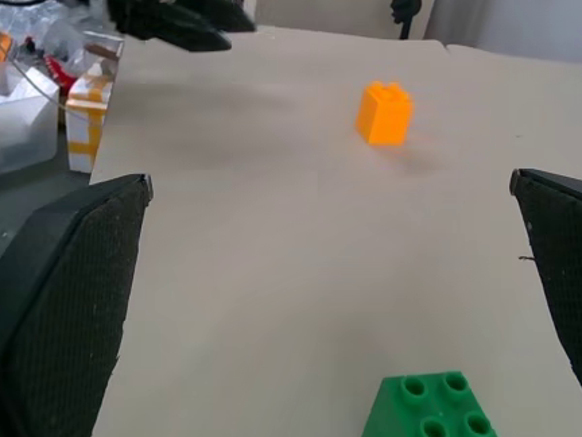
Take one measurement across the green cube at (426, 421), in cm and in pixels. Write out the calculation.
Physical size ≈ 4.2 cm
Edge pixels: (368, 421), (488, 421)
Size in pixels = 488 - 368 = 120 px
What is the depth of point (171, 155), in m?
0.353
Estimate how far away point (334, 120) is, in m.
0.444
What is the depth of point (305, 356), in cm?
23.0
